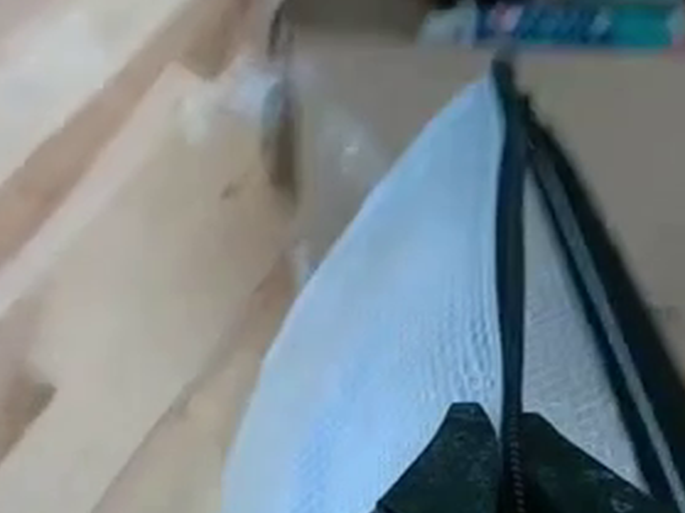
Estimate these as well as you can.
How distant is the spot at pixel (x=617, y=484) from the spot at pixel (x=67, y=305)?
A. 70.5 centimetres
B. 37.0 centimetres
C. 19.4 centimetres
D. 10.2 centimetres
B.
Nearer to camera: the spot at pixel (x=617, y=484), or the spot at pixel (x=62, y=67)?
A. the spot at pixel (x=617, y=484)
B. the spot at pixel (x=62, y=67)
A.
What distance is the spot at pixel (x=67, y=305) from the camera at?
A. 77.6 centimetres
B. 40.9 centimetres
B.
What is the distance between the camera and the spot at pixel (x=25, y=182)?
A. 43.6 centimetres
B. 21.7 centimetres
A.
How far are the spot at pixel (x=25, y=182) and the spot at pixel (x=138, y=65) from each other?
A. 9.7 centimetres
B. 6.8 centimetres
A.
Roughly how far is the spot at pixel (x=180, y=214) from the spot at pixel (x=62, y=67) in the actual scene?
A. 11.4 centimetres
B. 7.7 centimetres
A.
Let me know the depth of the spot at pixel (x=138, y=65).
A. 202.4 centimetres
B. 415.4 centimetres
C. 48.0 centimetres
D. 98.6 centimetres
C.
